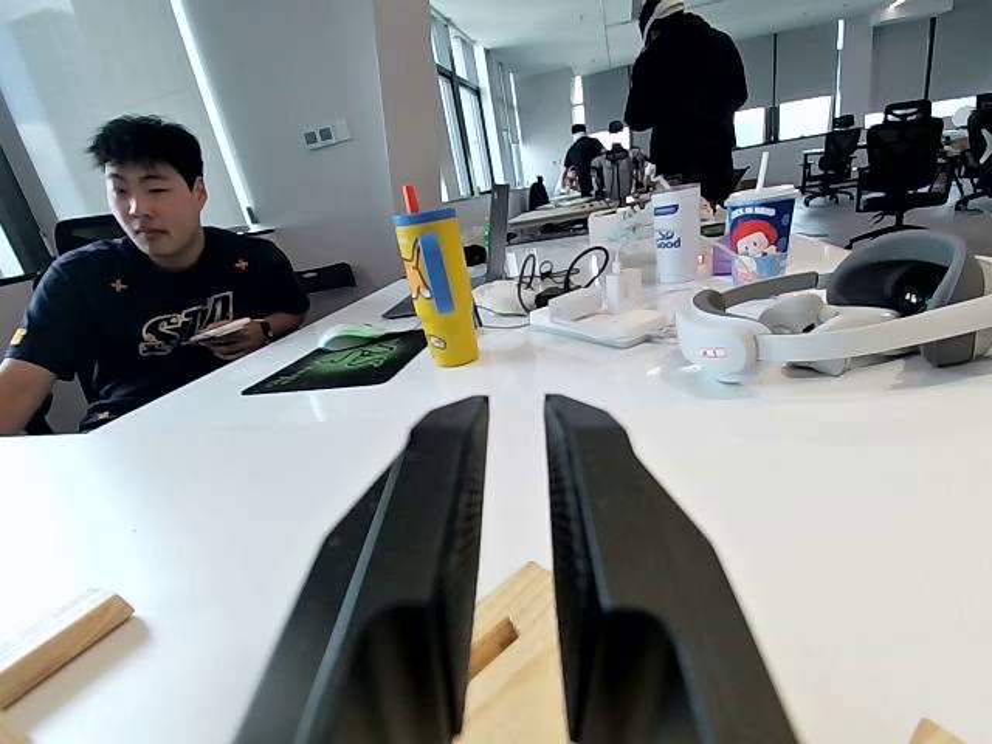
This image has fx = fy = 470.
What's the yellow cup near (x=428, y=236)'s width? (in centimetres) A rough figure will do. 8
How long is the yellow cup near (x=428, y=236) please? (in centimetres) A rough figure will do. 20
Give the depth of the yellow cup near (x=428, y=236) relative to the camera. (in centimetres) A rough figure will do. 59
